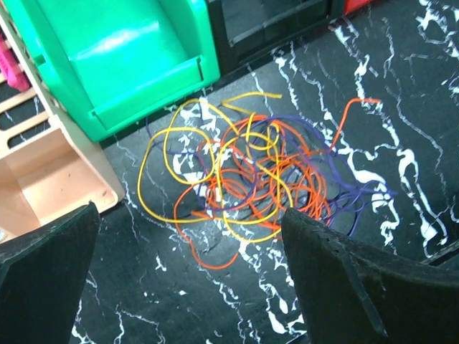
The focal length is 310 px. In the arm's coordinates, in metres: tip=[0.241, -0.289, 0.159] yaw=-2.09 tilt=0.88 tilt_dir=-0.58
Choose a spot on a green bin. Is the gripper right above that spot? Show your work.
Green bin: pixel (122, 54)
Going straight down, the gripper lands at: (177, 193)
Error right in the image ≈ -0.050 m
Error up in the image ≈ 0.128 m
Image right, in the arm's axes = (cos(yaw), sin(yaw)) = (cos(-2.09), sin(-2.09)) = (-0.496, -0.868)
Image up, in the arm's axes = (-sin(yaw), cos(yaw)) = (0.868, -0.496)
Move = error right · image right + error up · image up = -0.050 · (-0.496, -0.868) + 0.128 · (0.868, -0.496) = (0.136, -0.020) m
Target = tip + move = (0.241, -0.289) + (0.136, -0.020) = (0.377, -0.309) m
Distance to move = √(0.136² + (-0.020)²) = 0.137 m
Lined up (within 0.02 m)? 0.137 ≥ 0.02, so no
